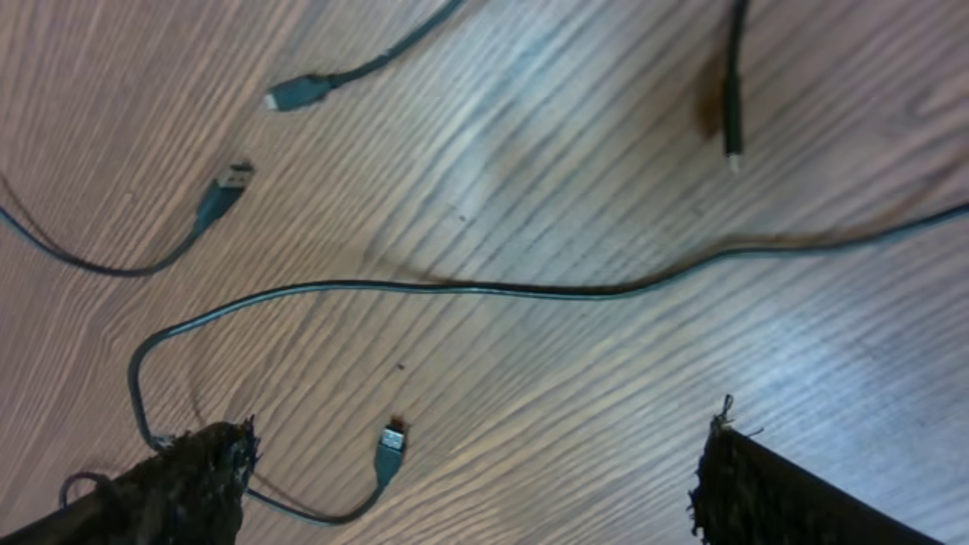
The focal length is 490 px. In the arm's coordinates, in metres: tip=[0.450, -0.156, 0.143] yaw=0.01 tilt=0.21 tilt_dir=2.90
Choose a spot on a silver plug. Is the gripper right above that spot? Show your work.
Silver plug: at (391, 444)
Where the gripper would land: (544, 230)
Offset right in the picture ≈ -0.083 m
Offset up in the picture ≈ -0.138 m
Picture right, in the arm's axes = (cos(yaw), sin(yaw)) = (cos(0.01), sin(0.01)) = (1.000, 0.010)
Picture up, in the arm's axes = (-sin(yaw), cos(yaw)) = (-0.010, 1.000)
Move = offset right · picture right + offset up · picture up = -0.083 · (1.000, 0.010) + (-0.138) · (-0.010, 1.000) = (-0.082, -0.139) m
New position = tip + move = (0.450, -0.156) + (-0.082, -0.139) = (0.368, -0.295) m
Distance to move = √((-0.082)² + (-0.139)²) = 0.161 m
Lined up (within 0.02 m)? 0.161 ≥ 0.02, so no
